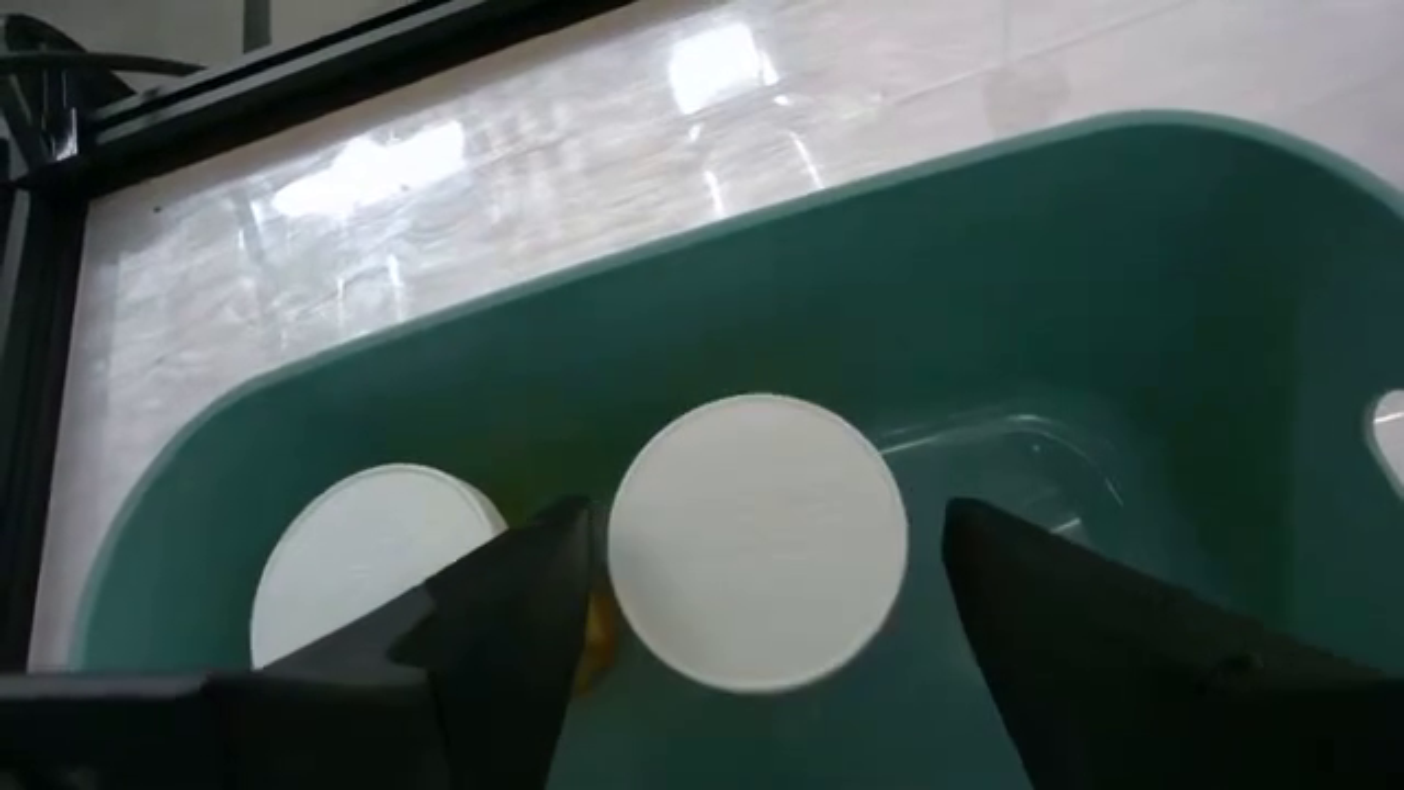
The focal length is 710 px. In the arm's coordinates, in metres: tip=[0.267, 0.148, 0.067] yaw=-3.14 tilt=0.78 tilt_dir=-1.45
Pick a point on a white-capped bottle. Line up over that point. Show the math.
White-capped bottle: at (755, 545)
Going straight down, the gripper lands at: (774, 526)
Gap right in the picture ≈ -0.003 m
Gap up in the picture ≈ -0.003 m
Picture right, in the arm's axes = (cos(yaw), sin(yaw)) = (cos(-3.14), sin(-3.14)) = (-1.000, -0.002)
Picture up, in the arm's axes = (-sin(yaw), cos(yaw)) = (0.002, -1.000)
Move = gap right * picture right + gap up * picture up = -0.003 * (-1.000, -0.002) + (-0.003) * (0.002, -1.000) = (0.003, 0.003) m
Goal = tip + move = (0.267, 0.148) + (0.003, 0.003) = (0.270, 0.151) m
Length of the move = sqrt(0.003^2 + 0.003^2) = 0.004 m
Already lined up (within 0.02 m)? 0.004 < 0.02, so yes
